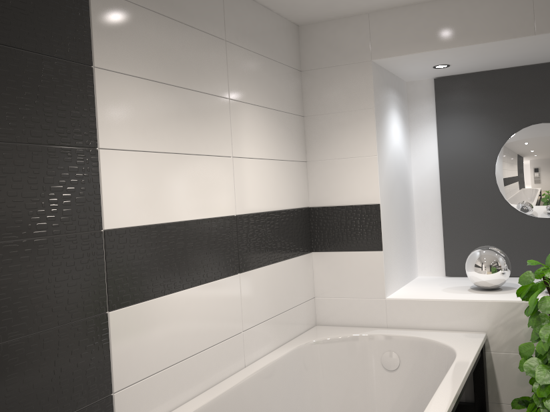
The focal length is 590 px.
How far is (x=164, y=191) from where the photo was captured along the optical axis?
7.73ft

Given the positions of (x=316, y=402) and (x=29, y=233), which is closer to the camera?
(x=29, y=233)

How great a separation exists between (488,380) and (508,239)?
1079 millimetres

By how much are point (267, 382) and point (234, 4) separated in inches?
72.9

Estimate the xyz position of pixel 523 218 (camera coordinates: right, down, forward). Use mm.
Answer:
(1644, 82, 3854)

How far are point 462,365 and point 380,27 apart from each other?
6.33ft

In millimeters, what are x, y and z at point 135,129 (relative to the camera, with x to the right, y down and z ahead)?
(-518, -287, 2213)

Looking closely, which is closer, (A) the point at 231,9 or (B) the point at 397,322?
(A) the point at 231,9

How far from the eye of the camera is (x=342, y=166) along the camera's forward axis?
3537 millimetres

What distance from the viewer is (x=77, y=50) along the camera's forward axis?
1.97 metres

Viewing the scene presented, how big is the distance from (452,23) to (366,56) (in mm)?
518

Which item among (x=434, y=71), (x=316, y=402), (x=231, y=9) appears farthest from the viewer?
(x=434, y=71)

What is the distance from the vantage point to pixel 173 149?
95.2 inches

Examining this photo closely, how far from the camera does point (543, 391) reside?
2.74m

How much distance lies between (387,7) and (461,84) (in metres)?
0.96

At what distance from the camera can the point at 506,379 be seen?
10.4ft

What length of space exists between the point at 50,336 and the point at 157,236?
0.60m

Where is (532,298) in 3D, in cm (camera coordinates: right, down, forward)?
(122, 44, 276)

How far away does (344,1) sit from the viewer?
3200 mm

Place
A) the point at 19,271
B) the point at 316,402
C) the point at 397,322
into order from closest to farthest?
the point at 19,271 < the point at 316,402 < the point at 397,322

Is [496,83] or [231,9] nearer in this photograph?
[231,9]

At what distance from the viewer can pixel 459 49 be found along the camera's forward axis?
3.25 meters

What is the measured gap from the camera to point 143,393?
219 cm
